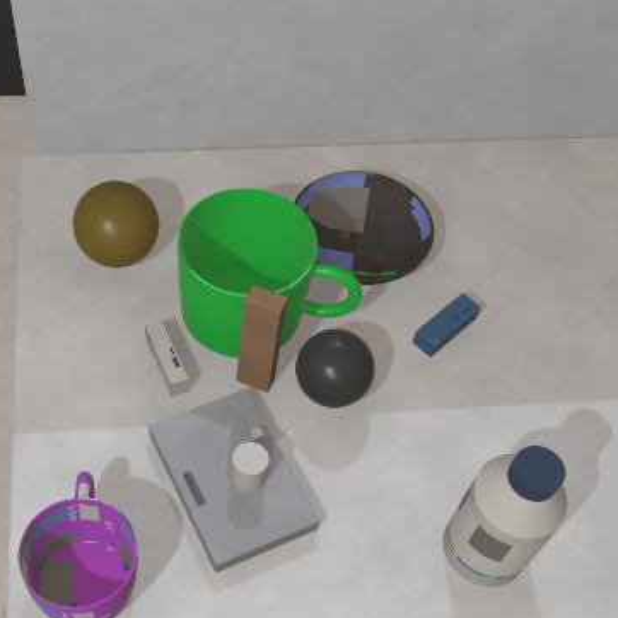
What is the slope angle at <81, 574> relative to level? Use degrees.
0
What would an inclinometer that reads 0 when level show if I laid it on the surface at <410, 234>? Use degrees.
36
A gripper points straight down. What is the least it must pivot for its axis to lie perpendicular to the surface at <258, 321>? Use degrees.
90
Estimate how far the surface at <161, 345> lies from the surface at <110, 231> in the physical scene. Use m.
0.094
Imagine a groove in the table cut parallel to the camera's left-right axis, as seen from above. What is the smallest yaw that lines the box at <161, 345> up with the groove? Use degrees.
65
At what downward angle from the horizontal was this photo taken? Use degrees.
53
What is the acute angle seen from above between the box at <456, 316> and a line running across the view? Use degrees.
46
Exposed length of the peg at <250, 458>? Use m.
0.027
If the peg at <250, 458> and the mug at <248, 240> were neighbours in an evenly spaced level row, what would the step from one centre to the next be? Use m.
0.153
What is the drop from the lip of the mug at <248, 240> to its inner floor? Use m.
0.079
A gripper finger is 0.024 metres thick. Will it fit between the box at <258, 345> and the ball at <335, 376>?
no
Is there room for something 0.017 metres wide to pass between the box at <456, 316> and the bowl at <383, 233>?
yes
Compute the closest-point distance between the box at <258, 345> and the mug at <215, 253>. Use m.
0.004
